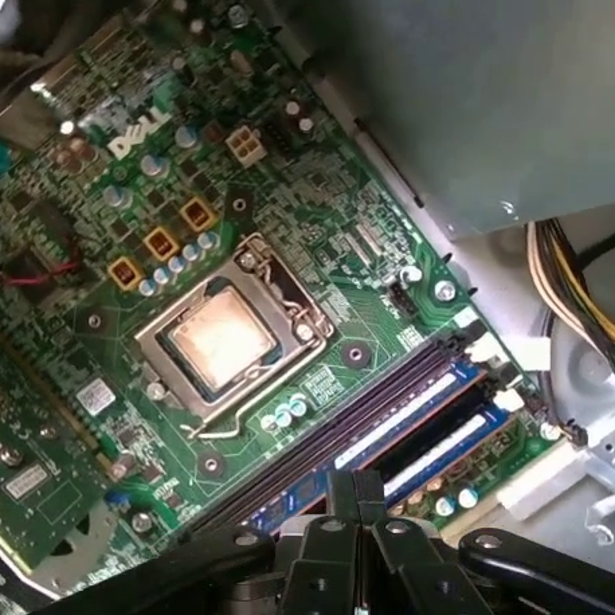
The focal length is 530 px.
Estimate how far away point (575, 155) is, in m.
0.10
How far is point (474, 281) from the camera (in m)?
0.22
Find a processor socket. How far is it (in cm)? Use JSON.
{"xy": [247, 325], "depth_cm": 20.8}
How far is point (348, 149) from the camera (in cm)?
20.7
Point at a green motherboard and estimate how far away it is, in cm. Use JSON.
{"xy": [184, 275], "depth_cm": 20.8}
